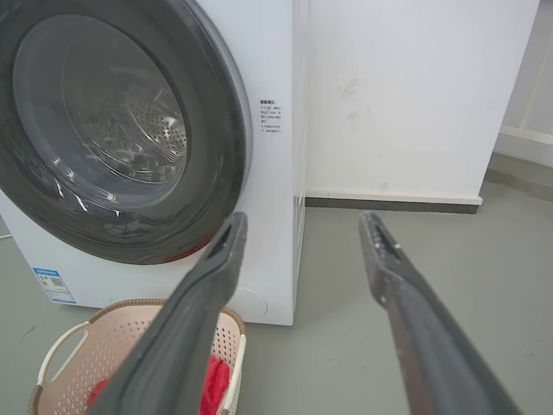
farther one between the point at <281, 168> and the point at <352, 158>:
the point at <352, 158>
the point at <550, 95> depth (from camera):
118 centimeters
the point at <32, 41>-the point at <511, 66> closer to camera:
the point at <32, 41>
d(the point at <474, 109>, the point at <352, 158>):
44 centimeters
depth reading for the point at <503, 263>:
84 centimeters
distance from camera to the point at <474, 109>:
91 centimeters
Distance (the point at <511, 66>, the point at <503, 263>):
63 centimeters
